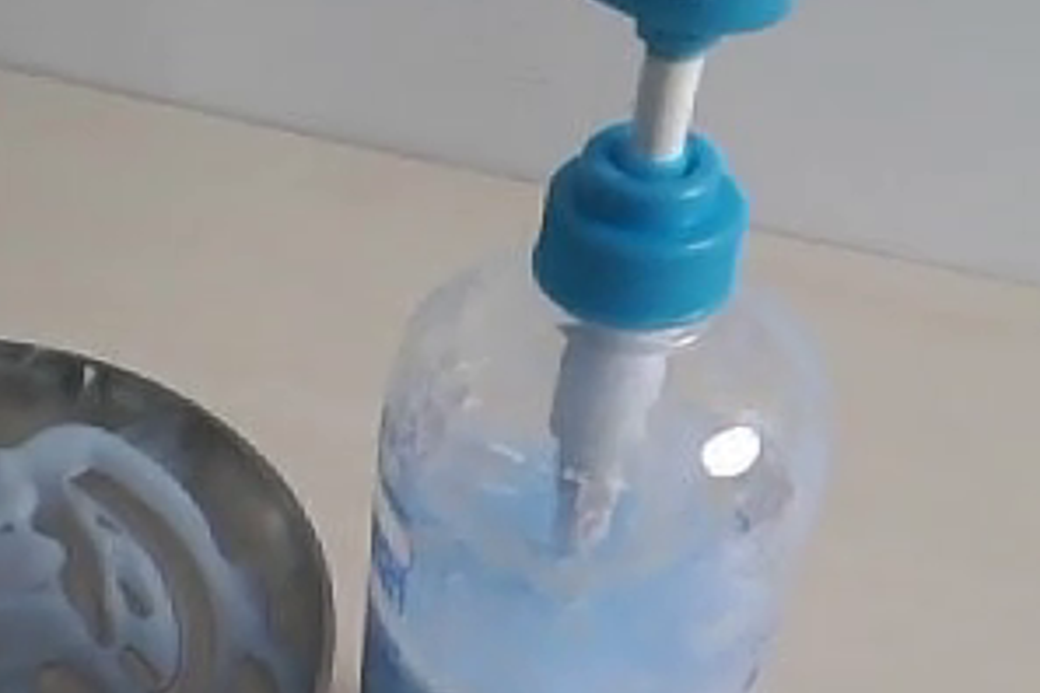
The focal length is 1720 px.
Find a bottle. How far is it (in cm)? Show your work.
Position in the image: (607, 421)
Endpoints: (383, 435), (823, 475)
Size in pixels = √((823 - 383)² + (475 - 435)²) = 442 px
Real size ≈ 8.4 cm
Distance from the camera = focal length × real size / size in pixels = 1720 × 8.4 / 442 = 32.7 cm
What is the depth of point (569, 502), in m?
0.317
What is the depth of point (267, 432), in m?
0.580
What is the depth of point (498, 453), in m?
0.320
